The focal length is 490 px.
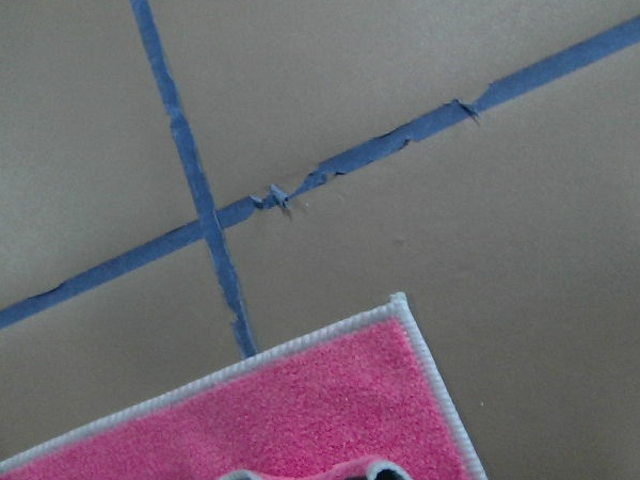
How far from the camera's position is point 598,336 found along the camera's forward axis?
0.18 metres

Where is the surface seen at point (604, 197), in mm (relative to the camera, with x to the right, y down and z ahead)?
(111, -16, 190)

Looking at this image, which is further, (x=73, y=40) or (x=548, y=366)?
(x=73, y=40)

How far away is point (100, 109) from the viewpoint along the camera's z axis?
0.881 ft

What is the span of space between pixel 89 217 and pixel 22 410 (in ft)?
0.35

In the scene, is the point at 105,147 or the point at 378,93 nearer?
the point at 378,93

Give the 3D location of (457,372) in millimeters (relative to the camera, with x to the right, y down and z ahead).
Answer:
(55, 54, 198)

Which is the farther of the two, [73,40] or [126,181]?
[73,40]

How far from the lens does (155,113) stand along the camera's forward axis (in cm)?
25.8

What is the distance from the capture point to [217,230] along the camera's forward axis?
23.8cm

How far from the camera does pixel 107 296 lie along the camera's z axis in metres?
0.25

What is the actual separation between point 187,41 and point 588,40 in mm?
189

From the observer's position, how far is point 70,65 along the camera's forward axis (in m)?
0.28

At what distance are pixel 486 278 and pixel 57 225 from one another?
22.1 cm

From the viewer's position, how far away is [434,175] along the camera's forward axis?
0.691 feet

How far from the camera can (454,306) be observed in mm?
201

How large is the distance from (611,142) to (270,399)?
0.576ft

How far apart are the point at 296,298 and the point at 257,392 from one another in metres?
0.04

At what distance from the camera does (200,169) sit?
0.805ft

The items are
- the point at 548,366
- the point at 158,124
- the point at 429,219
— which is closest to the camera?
the point at 548,366

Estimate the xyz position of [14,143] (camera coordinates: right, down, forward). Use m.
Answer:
(-0.175, -0.055, 0.284)

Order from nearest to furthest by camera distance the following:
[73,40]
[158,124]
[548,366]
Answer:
[548,366]
[158,124]
[73,40]

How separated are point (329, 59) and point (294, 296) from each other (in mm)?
112
